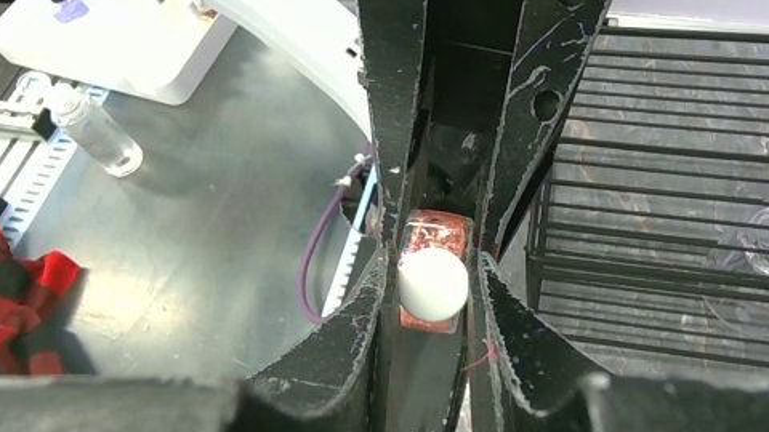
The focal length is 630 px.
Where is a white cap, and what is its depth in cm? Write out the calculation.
Pixel: (433, 274)
Endpoints: (434, 247), (434, 322)
Size in the image = 322 − 247 = 75 px
True size ≈ 1.6 cm
Depth = focal length × true size ÷ size in the image = 630 × 1.6 ÷ 75 = 13.4 cm
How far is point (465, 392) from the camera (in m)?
0.504
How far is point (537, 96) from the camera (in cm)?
17.4
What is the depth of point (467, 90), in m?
0.208
